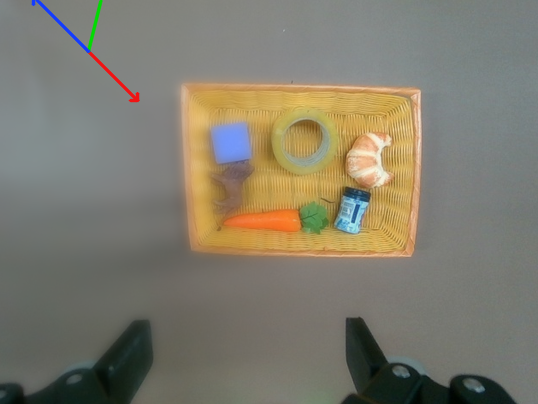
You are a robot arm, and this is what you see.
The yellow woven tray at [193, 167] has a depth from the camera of 56.0cm.
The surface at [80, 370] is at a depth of 10.9cm.
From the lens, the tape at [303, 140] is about 60.7cm away.
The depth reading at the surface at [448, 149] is 60.8cm.
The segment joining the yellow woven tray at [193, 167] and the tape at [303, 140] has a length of 20.4cm.
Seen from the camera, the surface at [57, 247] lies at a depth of 63.7cm.
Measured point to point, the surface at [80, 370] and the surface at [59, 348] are 70.6cm apart.
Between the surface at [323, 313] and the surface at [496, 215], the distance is 38.2cm.
